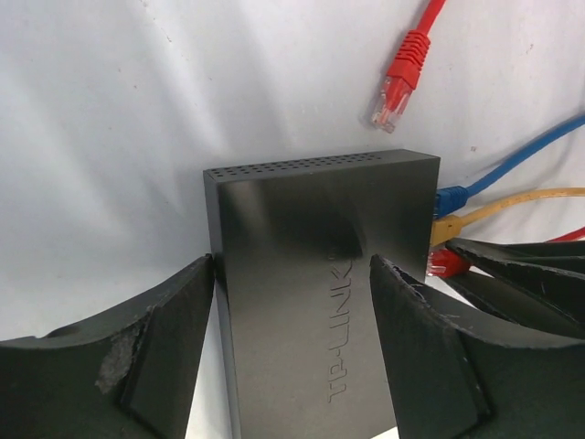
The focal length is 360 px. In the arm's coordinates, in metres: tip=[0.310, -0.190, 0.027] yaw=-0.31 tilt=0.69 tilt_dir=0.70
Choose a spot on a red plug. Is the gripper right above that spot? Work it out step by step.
Red plug: pixel (403, 75)
Spot straight below the gripper: (291, 264)
Gap right in the picture ≈ 0.057 m
Gap up in the picture ≈ 0.076 m
Picture right, in the arm's axes = (cos(yaw), sin(yaw)) = (cos(-0.31), sin(-0.31)) = (0.952, -0.305)
Picture up, in the arm's axes = (-sin(yaw), cos(yaw)) = (0.305, 0.952)
Move = gap right × picture right + gap up × picture up = 0.057 × (0.952, -0.305) + 0.076 × (0.305, 0.952) = (0.077, 0.055) m
Goal = tip + move = (0.310, -0.190) + (0.077, 0.055) = (0.387, -0.135) m
Length of the move = √(0.077² + 0.055²) = 0.095 m
Lined up (within 0.02 m)? 0.095 ≥ 0.02, so no
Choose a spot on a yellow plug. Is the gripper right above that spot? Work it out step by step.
Yellow plug: pixel (448, 228)
Spot straight below the gripper: (291, 264)
Gap right in the picture ≈ 0.094 m
Gap up in the picture ≈ 0.001 m
Picture right, in the arm's axes = (cos(yaw), sin(yaw)) = (cos(-0.31), sin(-0.31)) = (0.952, -0.305)
Picture up, in the arm's axes = (-sin(yaw), cos(yaw)) = (0.305, 0.952)
Move = gap right × picture right + gap up × picture up = 0.094 × (0.952, -0.305) + 0.001 × (0.305, 0.952) = (0.090, -0.028) m
Goal = tip + move = (0.310, -0.190) + (0.090, -0.028) = (0.400, -0.218) m
Length of the move = √(0.090² + (-0.028)²) = 0.094 m
Lined up (within 0.02 m)? 0.094 ≥ 0.02, so no
